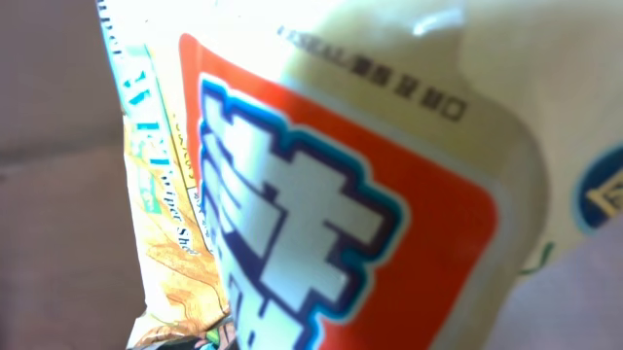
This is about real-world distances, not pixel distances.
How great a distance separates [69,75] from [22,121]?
15.2 centimetres

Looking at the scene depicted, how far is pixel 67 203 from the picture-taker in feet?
1.366

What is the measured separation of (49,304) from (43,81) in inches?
10.59

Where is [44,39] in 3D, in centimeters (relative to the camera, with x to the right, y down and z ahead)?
(-23.2, -11.8, 27.5)

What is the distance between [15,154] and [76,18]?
374mm

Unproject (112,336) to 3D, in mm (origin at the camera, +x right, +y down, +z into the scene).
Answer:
(-212, 176, 337)

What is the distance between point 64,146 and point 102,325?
0.855 feet

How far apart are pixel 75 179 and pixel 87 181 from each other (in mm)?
25

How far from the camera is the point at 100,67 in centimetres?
31.6

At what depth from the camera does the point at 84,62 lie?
0.306 meters

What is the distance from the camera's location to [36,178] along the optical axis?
0.456 metres

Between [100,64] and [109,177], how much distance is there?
0.487 feet

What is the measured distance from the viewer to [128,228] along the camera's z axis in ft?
1.189

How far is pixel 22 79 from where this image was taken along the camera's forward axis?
325 millimetres

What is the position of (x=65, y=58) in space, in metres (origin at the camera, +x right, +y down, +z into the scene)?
(-0.233, -0.110, 0.300)

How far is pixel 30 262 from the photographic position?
16.43 inches

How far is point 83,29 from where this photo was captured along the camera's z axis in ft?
0.877

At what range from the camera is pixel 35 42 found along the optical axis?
0.278m
